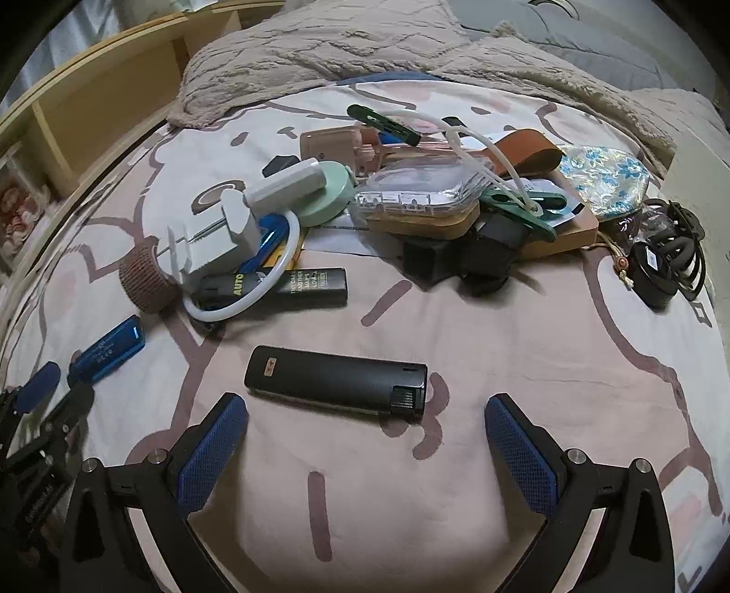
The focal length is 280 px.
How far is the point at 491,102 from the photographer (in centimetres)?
27.5

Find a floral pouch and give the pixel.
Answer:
[603,182]

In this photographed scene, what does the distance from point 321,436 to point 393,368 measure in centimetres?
4.1

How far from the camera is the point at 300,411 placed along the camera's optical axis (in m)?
0.110

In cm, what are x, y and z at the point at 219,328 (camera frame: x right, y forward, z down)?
(-7.9, 14.0, 1.6)

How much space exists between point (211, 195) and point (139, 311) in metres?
0.095

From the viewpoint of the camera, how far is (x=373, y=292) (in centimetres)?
14.5

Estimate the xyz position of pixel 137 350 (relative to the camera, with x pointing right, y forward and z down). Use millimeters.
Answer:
(-139, 129, 30)

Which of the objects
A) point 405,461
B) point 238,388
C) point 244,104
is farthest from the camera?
point 244,104

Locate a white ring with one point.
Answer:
[254,278]

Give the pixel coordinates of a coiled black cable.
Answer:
(676, 252)

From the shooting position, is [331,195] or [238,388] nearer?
[238,388]

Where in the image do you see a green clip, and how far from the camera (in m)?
[516,209], 0.127 m

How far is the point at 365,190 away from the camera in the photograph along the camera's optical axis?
154mm

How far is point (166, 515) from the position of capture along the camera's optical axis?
0.038 meters

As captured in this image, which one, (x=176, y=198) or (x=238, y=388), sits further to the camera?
(x=176, y=198)

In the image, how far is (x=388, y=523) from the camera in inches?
3.13

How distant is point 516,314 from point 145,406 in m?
0.201

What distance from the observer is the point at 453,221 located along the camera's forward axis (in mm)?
126

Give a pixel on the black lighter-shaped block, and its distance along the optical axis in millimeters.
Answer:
[337,388], 106 millimeters

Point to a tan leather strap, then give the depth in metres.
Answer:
[525,150], 0.144 metres

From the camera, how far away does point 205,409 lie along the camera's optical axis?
0.367 feet

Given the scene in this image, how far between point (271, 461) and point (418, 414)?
0.063m
